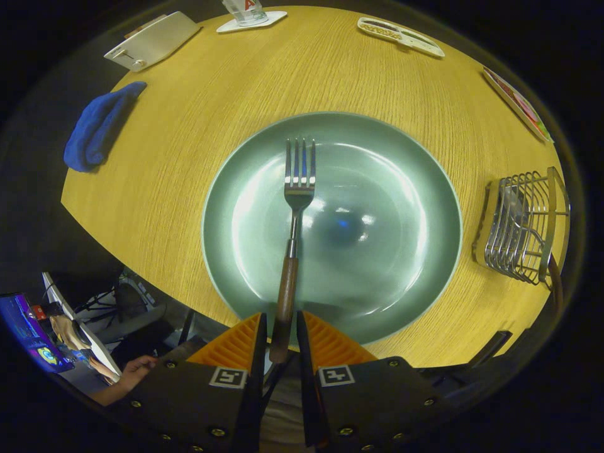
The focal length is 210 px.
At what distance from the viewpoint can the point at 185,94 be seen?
0.617 feet

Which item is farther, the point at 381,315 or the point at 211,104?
the point at 211,104

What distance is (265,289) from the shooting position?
0.170 meters

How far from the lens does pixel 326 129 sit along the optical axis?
0.507 ft

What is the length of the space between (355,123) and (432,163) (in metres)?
0.072

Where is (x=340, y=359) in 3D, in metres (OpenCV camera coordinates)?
(0.021, 0.076, 0.082)

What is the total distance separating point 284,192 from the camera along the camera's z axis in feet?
0.557

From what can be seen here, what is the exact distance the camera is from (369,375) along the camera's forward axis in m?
0.060

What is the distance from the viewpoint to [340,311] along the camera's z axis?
166mm

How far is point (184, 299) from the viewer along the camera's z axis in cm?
19.0

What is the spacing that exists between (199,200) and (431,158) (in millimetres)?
213

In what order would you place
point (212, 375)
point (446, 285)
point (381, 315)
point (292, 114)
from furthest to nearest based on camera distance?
point (292, 114)
point (381, 315)
point (446, 285)
point (212, 375)

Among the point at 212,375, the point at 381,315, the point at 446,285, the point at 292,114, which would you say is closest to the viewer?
the point at 212,375

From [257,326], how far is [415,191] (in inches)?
6.70

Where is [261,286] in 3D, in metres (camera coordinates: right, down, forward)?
(-0.035, 0.060, 0.170)

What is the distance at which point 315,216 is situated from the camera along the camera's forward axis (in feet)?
0.557

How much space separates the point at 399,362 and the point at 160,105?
38.8 cm

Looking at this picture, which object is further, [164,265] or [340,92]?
[164,265]

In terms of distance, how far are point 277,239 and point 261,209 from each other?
0.032 m

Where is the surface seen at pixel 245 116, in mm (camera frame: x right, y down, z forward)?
(-55, -132, 181)

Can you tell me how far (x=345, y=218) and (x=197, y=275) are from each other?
158 millimetres

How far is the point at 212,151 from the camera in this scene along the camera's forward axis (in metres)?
0.184

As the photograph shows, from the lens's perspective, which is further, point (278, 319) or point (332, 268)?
point (332, 268)
